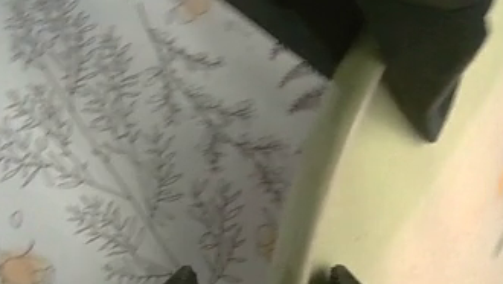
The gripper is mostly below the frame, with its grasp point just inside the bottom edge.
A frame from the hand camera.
Q: Is the cream plate near <444, 226> left or right of the robot hand?
1. right
2. left
A: 1
Q: tcp to the cream plate near <444, 226> along the approach axis, how far
1. 1.8 inches
2. 1.1 inches
A: 2
